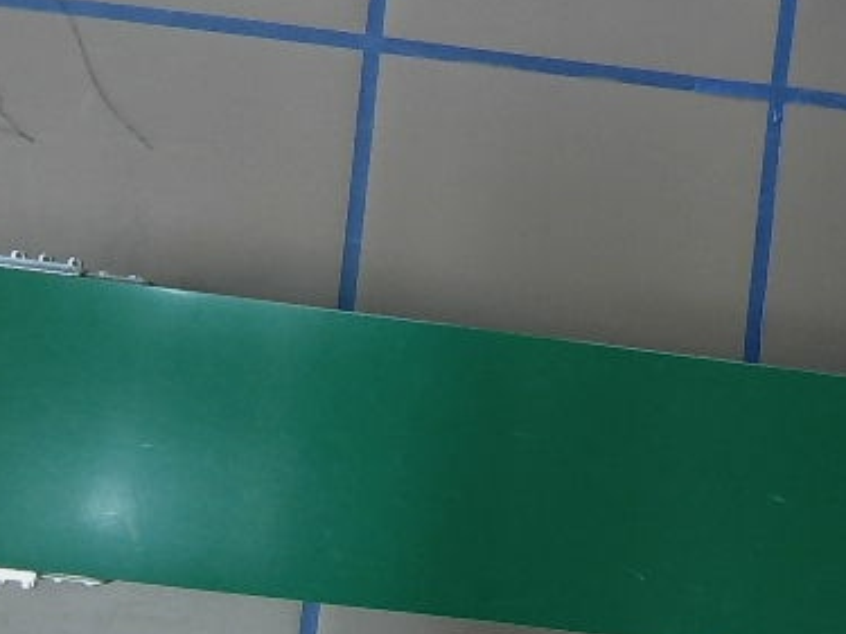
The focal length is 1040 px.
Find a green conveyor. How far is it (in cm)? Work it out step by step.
Location: (104, 427)
Opposite edges: (521, 621), (555, 341)
Apparent size = √((555 − 521)² + (621 − 341)²) = 282 px
True size ≈ 14.5 cm
Distance = focal length × true size ÷ apparent size = 1040 × 14.5 ÷ 282 = 53.5 cm
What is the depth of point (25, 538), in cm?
52.1
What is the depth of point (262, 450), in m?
0.530
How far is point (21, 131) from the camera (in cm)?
60.2
